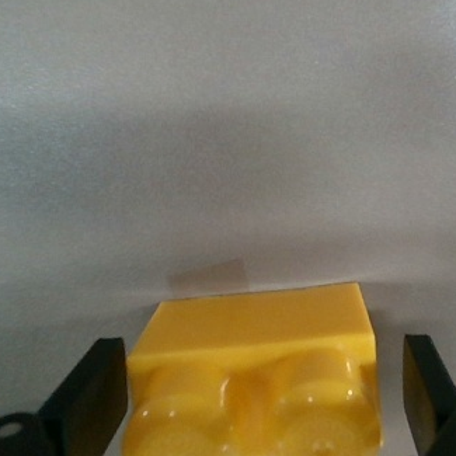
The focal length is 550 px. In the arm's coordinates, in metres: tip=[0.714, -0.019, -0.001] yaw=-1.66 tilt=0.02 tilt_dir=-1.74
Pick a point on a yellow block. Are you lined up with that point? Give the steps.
Yellow block: at (244, 376)
Going straight down, the gripper lands at: (266, 353)
Offset right in the image ≈ -0.004 m
Offset up in the image ≈ 0.009 m (measured in the arm's xy plane; from this camera angle, the point appears below the landing spot)
Image right, in the arm's axes = (cos(yaw), sin(yaw)) = (cos(-1.66), sin(-1.66)) = (-0.089, -0.996)
Image up, in the arm's axes = (-sin(yaw), cos(yaw)) = (0.996, -0.089)
Move = offset right × image right + offset up × image up = -0.004 × (-0.089, -0.996) + 0.009 × (0.996, -0.089) = (0.009, 0.003) m
New position = tip + move = (0.714, -0.019) + (0.009, 0.003) = (0.723, -0.016) m
Length of the move = √(0.009² + 0.003²) = 0.009 m
Lined up (within 0.02 m)? 0.009 < 0.02, so yes
